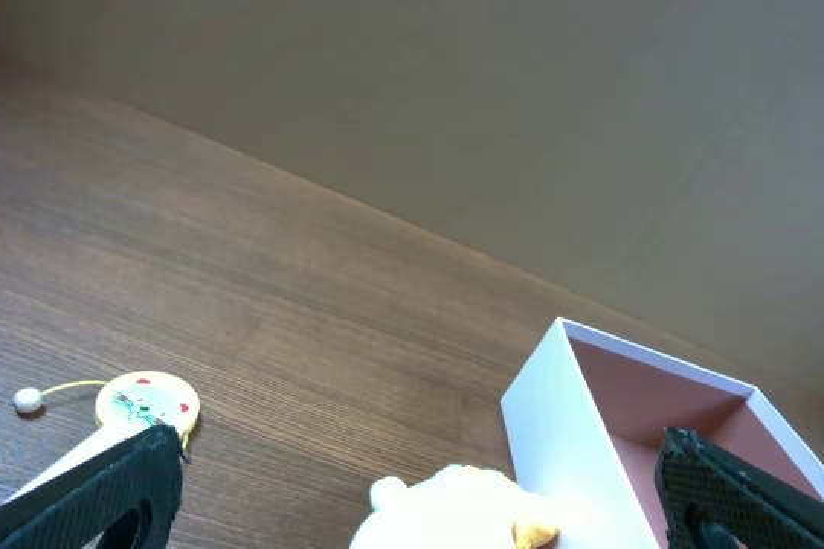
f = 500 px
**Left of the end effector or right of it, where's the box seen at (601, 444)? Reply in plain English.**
Relative to my fingers, the box is on my right.

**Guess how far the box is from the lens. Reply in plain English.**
The box has a depth from the camera of 26.7 centimeters.

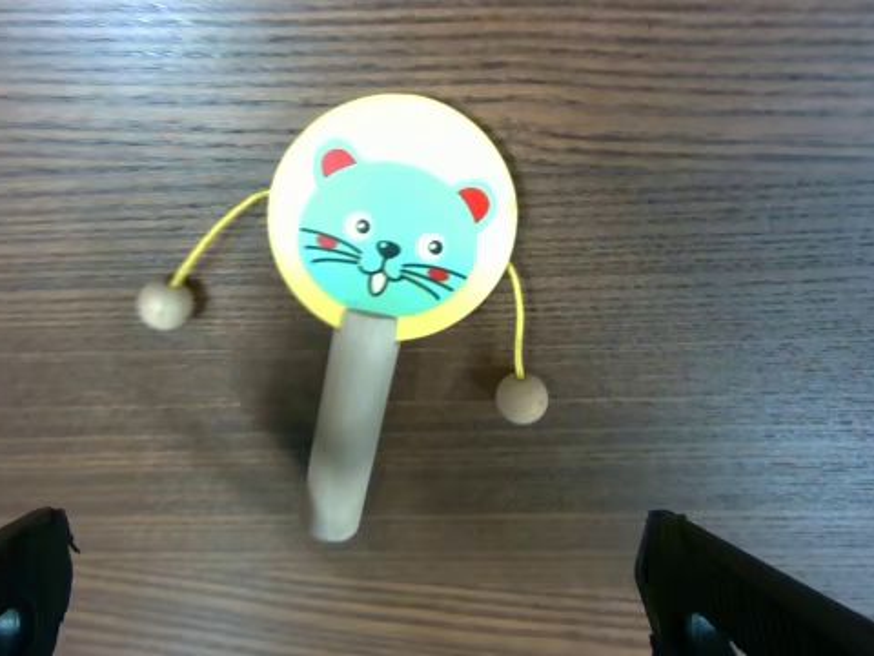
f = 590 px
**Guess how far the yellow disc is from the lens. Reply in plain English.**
The yellow disc has a depth from the camera of 11.9 centimeters.

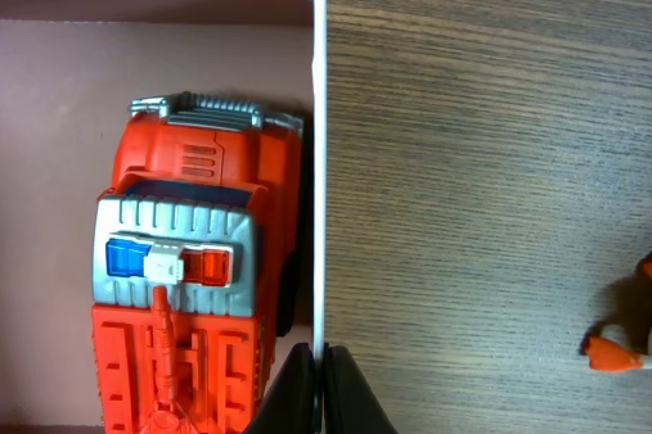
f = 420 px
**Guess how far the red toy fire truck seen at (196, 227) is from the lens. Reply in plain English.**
The red toy fire truck has a depth from the camera of 10.1 centimeters.

